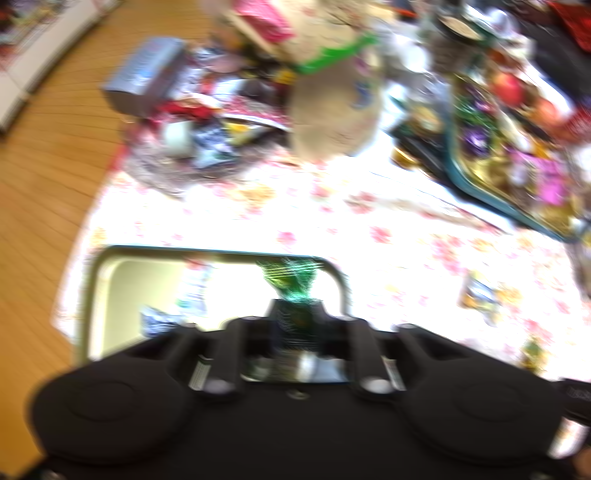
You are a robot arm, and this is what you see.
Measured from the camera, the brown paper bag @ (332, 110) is twenty-eight centimetres away.
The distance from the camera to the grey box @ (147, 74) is twenty-seven centimetres.
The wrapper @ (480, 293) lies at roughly twenty-seven centimetres from the camera.
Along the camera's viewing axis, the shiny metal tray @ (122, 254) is twenty-nine centimetres out.
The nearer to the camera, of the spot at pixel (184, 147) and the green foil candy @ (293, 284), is the green foil candy @ (293, 284).
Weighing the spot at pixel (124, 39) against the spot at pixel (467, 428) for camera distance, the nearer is the spot at pixel (467, 428).
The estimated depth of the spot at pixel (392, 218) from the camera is thirty-one centimetres.
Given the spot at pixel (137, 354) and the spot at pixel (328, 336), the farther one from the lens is the spot at pixel (328, 336).
